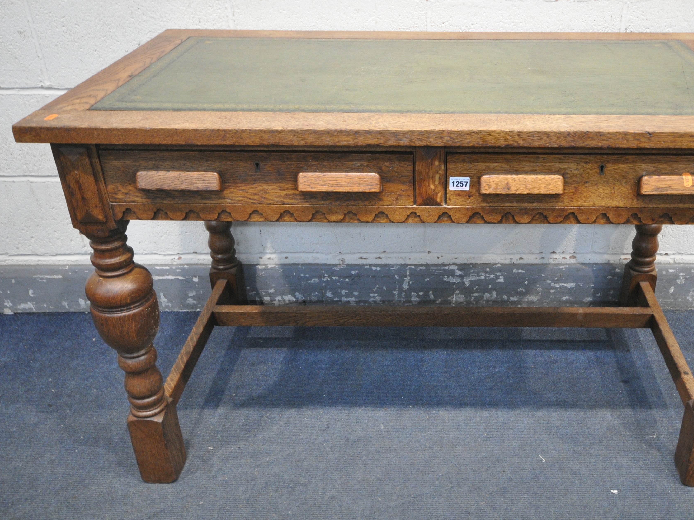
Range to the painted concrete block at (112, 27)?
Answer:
1.779 meters.
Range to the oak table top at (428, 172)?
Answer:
1.306 meters.
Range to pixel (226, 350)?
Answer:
1.912 meters.
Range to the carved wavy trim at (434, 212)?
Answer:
1.340 meters.
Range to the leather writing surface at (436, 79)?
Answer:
1.442 meters.
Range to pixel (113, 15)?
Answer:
1.769 meters.
